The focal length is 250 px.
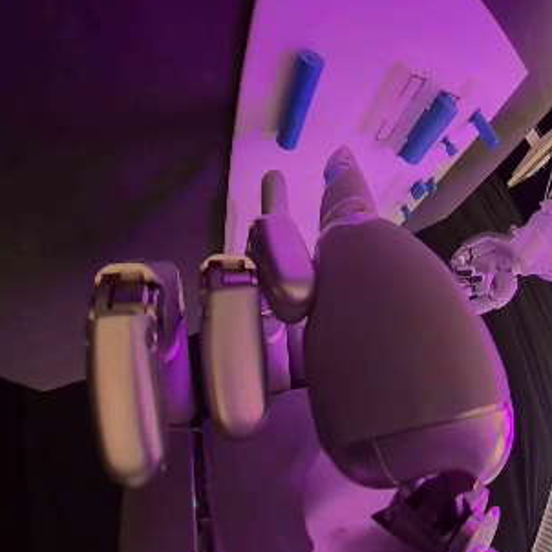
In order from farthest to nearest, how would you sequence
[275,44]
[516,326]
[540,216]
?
[516,326], [540,216], [275,44]

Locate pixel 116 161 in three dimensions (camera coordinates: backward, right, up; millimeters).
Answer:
(-120, -93, 48)

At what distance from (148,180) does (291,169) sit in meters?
0.104

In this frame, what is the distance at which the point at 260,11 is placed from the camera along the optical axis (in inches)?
3.32

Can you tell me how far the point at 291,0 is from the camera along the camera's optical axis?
0.083 metres

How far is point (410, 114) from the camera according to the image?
0.519ft

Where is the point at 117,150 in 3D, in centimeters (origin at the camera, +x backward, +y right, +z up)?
(-11.6, -8.9, 5.1)

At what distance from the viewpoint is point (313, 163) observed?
0.621ft

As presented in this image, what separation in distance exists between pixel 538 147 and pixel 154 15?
184.2 cm

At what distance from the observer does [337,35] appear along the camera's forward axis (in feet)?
0.340

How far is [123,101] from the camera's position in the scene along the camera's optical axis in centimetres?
9.7

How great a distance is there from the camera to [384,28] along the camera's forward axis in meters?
0.105

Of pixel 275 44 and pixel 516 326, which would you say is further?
pixel 516 326

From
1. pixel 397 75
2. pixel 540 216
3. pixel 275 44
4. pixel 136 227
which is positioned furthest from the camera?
pixel 540 216

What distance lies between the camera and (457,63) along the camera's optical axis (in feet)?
0.454

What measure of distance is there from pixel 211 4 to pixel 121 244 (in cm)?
14.7

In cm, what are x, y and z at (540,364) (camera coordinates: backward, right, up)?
(-106.2, 184.1, -60.1)

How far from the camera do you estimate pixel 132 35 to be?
0.075 m

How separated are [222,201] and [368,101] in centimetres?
12.7

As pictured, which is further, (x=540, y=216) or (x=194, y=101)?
(x=540, y=216)

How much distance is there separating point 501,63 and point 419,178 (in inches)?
6.74

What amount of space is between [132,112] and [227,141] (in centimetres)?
5.9

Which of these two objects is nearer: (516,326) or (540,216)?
(540,216)
